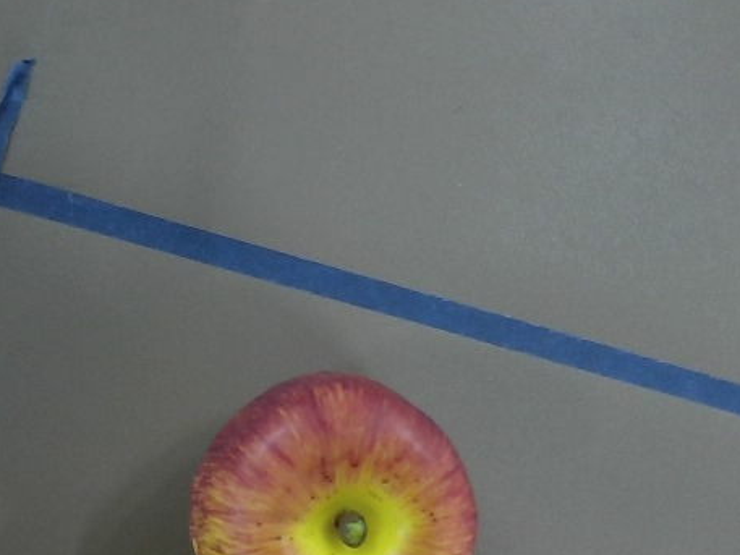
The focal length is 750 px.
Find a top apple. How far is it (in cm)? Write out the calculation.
Location: (335, 521)
Endpoints: (193, 509), (474, 506)
Size in pixels = sqrt((474 - 193)^2 + (509 - 506)^2) = 281 px
True size ≈ 6.8 cm
Distance from the camera = focal length * true size / size in pixels = 750 * 6.8 / 281 = 18.1 cm
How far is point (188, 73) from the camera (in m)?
0.228
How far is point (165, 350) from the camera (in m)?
0.227
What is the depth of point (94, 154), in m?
0.225
